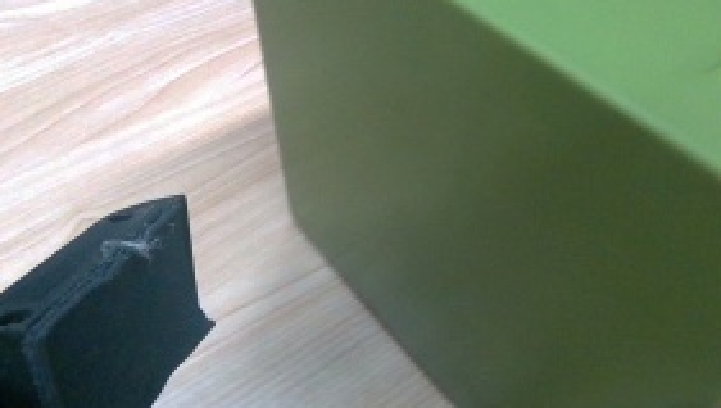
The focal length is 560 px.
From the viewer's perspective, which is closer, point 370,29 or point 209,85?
point 370,29

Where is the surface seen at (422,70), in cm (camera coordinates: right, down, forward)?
(1.1, -2.5, 10.2)

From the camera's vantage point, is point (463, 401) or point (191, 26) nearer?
point (463, 401)

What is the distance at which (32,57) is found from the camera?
11.35 inches

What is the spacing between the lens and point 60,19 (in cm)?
31.0

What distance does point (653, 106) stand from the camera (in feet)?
0.23

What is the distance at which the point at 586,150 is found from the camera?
7.8 cm

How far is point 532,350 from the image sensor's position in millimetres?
116

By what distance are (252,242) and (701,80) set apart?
0.17 meters

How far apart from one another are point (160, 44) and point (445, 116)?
0.772 ft

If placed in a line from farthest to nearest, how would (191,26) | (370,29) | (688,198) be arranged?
(191,26), (370,29), (688,198)

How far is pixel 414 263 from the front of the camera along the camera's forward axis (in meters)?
0.14

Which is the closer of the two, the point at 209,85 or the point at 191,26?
the point at 209,85

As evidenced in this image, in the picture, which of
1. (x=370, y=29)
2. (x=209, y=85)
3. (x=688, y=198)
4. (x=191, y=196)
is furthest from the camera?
(x=209, y=85)

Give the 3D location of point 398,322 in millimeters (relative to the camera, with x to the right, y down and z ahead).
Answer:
(12, 37, 175)

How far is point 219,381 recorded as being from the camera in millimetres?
181

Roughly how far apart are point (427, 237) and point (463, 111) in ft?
0.14

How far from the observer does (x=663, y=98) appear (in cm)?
7.1

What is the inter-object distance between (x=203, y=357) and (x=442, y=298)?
0.09 m

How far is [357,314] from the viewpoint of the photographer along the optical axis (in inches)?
7.63

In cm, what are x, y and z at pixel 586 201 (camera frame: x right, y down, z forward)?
(3.4, 0.0, 8.3)

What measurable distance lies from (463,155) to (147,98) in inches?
8.14

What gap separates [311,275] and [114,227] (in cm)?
12.5
